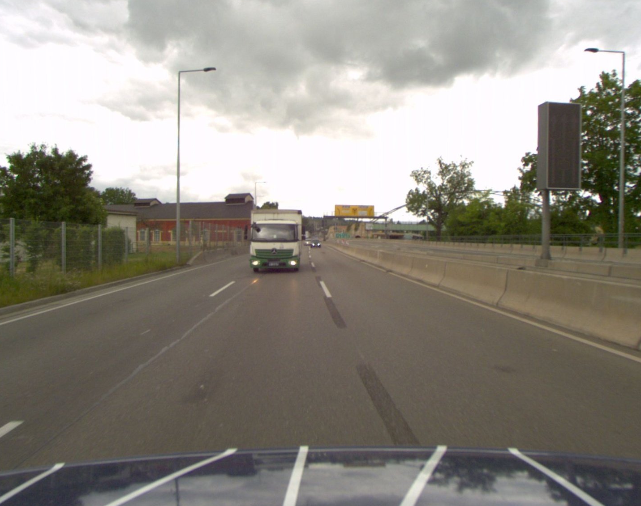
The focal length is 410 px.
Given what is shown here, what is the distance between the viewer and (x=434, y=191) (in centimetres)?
7420

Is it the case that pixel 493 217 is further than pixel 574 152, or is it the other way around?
pixel 493 217

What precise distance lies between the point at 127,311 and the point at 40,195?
1960 cm

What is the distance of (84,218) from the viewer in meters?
27.2

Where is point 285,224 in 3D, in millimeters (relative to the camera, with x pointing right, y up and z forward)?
(-1682, 1355, 18957)

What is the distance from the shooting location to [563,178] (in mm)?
7525

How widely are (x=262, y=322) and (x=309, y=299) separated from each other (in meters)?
2.47

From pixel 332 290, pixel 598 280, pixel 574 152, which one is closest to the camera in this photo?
pixel 598 280

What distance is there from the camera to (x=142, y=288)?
1411 centimetres

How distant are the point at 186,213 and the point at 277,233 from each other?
58.7 metres

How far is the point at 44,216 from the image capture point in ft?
77.7

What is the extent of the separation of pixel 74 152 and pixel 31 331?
22599 millimetres

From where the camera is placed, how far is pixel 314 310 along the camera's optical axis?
9.21m

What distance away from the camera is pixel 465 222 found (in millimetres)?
55368

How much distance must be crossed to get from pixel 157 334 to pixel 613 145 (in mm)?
31526

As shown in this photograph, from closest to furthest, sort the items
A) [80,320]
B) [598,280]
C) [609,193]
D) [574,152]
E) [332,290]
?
[598,280], [574,152], [80,320], [332,290], [609,193]

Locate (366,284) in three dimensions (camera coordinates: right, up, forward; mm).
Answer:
(1484, -1050, 13656)

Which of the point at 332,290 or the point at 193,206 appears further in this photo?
the point at 193,206

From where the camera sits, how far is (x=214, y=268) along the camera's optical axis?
23.3m

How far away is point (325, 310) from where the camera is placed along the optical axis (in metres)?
9.16

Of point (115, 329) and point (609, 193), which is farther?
point (609, 193)

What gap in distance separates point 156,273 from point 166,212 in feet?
205

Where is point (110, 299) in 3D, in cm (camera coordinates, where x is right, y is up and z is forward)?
(-617, -134, 1173)
